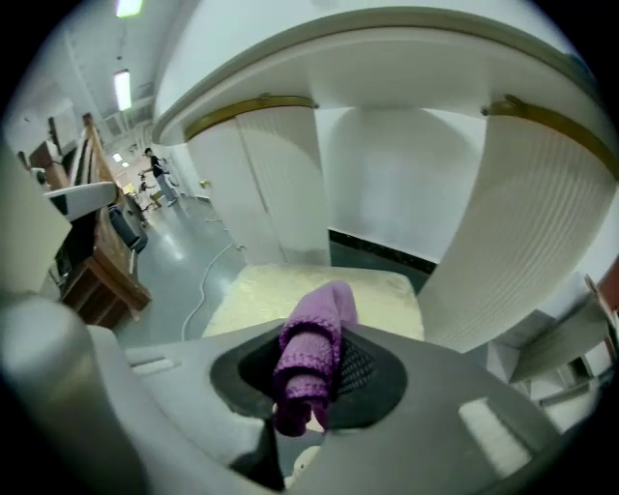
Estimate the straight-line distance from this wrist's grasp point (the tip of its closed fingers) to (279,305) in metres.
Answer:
0.126

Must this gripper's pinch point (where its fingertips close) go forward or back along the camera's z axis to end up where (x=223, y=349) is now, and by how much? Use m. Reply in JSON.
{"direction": "back", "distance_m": 0.051}

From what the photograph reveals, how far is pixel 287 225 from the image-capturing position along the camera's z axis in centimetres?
40.7

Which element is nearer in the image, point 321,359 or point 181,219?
point 321,359

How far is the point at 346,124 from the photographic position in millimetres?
493

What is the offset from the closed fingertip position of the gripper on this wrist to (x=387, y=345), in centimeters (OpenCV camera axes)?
(4.7, -0.2, -4.6)

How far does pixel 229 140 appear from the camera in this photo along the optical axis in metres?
0.235

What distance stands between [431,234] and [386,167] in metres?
0.372

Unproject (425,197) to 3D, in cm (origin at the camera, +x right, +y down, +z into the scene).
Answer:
(48.1, -20.2, 49.8)

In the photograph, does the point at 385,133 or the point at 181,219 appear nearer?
the point at 385,133

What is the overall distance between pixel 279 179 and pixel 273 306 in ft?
0.902

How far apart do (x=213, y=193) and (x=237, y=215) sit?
0.085m

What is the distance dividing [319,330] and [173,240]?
6.669ft

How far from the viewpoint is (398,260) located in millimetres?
752

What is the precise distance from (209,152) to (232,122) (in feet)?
0.282

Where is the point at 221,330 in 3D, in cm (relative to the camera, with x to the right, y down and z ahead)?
(-14.2, 13.5, 19.5)

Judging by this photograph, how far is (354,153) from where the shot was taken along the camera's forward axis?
56.1 cm

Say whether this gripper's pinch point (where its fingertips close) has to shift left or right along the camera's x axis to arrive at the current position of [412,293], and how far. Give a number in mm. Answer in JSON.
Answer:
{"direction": "right", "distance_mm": 177}

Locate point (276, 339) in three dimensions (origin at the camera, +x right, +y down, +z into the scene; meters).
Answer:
(-0.020, 0.056, 0.078)

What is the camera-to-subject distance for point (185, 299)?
74.1 cm

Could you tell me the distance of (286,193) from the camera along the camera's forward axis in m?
0.354

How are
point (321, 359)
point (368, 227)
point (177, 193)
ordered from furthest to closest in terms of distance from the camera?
1. point (177, 193)
2. point (368, 227)
3. point (321, 359)

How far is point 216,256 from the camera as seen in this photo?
3.361 ft

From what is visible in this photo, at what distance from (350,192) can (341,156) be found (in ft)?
0.602

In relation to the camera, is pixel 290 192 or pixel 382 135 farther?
pixel 382 135

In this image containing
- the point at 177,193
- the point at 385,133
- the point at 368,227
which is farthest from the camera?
the point at 177,193

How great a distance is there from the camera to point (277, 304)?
22.1 cm
